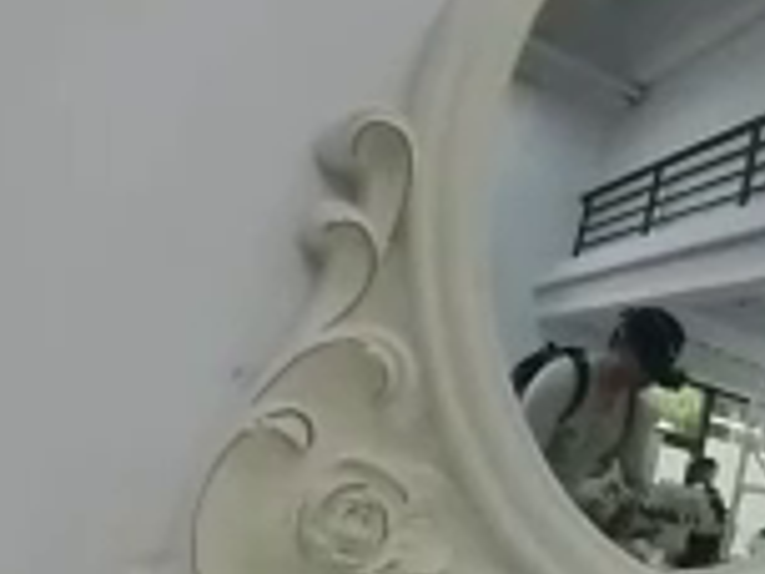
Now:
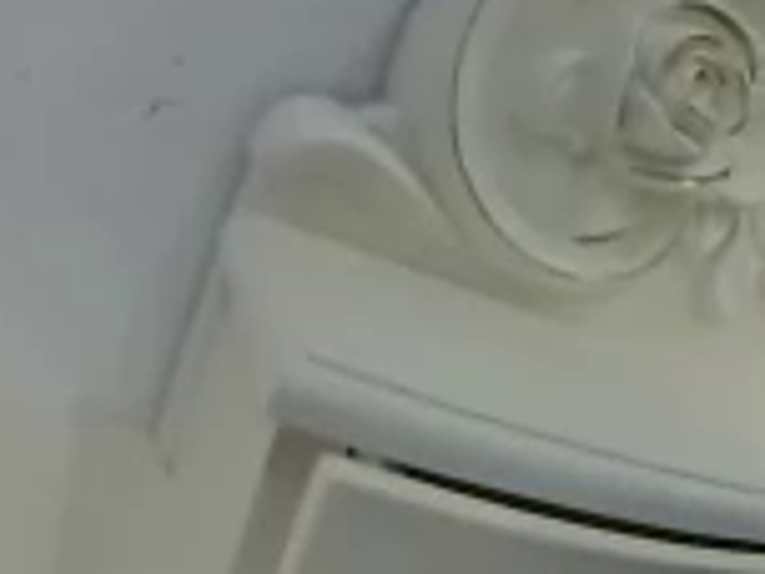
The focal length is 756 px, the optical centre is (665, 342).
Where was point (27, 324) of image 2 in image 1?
out of view
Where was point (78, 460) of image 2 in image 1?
out of view
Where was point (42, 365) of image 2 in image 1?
out of view
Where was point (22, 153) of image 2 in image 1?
out of view
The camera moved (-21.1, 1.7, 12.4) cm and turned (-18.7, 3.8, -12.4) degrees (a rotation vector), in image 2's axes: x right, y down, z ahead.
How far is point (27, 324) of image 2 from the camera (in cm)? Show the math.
In image 1: out of view, so can't triangulate
Estimated depth ≈ 20.1 cm
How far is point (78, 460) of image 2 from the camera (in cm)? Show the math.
In image 1: out of view, so can't triangulate
Estimated depth ≈ 21.3 cm
